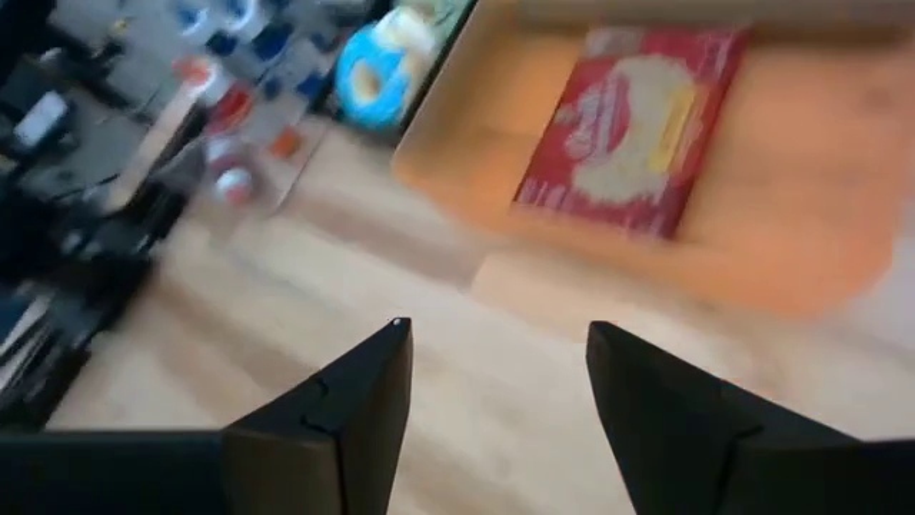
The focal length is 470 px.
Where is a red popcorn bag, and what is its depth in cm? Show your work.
Location: (638, 122)
Edge pixels: (563, 93), (705, 146)
Span in the image = sqrt((705 - 563)**2 + (146 - 93)**2) = 152 px
Actual span ~ 10.1 cm
Depth = focal length * actual span / span in the image = 470 * 10.1 / 152 = 31.2 cm
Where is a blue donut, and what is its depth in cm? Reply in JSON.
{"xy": [375, 75], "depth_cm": 35.1}
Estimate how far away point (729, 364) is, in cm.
24.0
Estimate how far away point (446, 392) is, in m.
0.300
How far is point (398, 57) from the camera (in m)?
0.353
